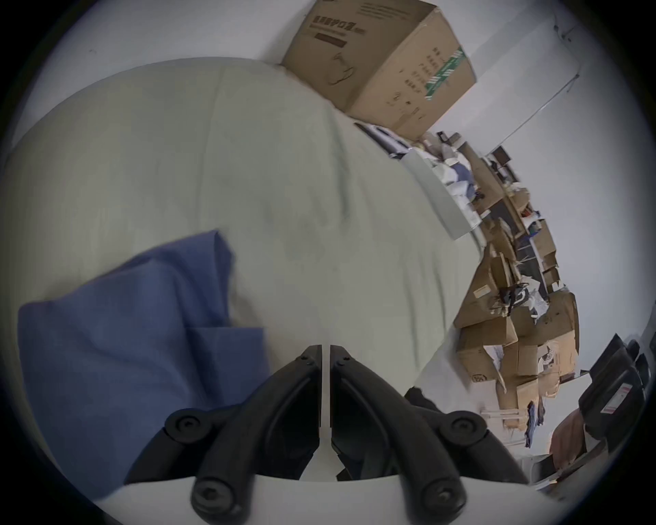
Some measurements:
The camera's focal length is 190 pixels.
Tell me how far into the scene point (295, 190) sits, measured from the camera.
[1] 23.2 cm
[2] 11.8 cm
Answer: [1]
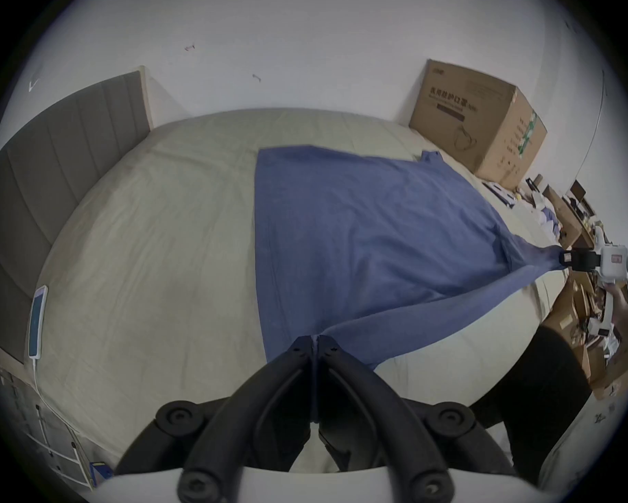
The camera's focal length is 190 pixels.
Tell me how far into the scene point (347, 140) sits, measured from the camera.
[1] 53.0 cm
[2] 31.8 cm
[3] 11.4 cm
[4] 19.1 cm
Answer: [1]
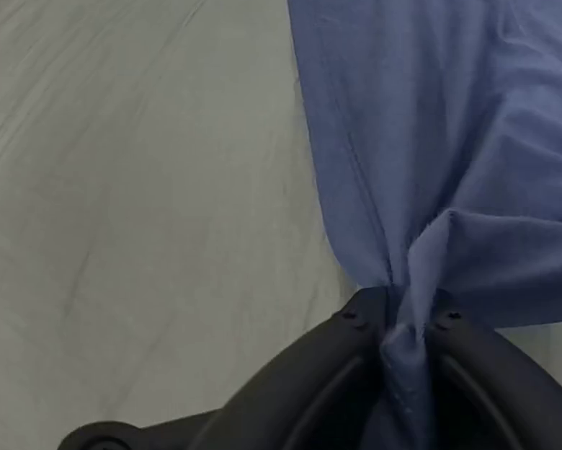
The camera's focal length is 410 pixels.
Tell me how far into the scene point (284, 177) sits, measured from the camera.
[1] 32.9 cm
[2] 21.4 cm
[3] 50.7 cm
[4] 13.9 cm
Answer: [2]
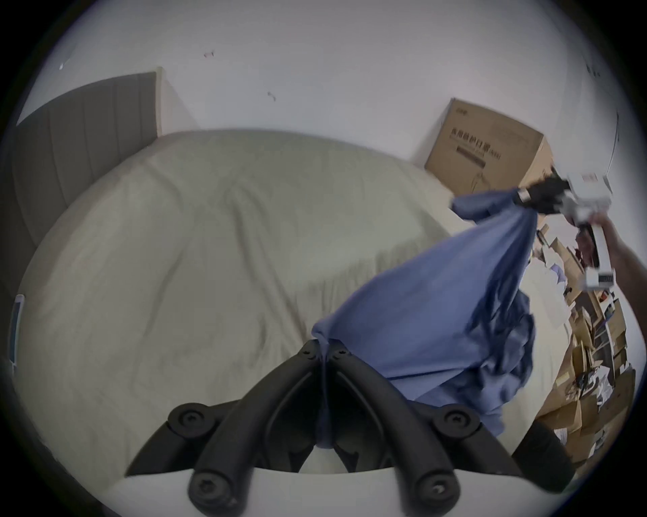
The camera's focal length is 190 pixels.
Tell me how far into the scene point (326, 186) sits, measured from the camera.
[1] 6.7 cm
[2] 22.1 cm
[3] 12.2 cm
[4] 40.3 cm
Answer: [4]
